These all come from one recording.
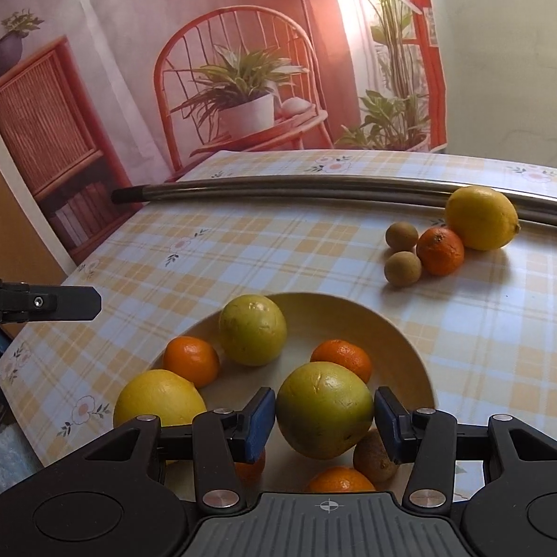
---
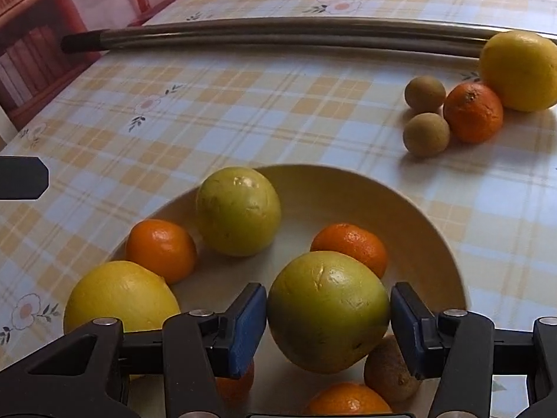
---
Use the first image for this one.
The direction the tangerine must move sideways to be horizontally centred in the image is left.
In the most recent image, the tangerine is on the right.
